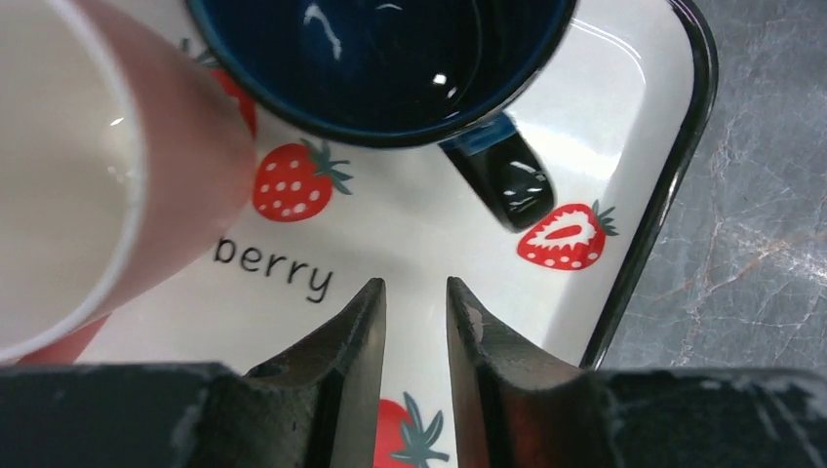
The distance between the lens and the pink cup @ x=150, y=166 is 8.0 centimeters.
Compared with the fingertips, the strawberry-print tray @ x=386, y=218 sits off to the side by 1.2 centimeters to the left.
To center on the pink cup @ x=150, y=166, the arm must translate left.
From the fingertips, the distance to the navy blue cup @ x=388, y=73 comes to 8.3 centimeters.
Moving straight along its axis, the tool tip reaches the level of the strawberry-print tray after 4.2 centimeters.
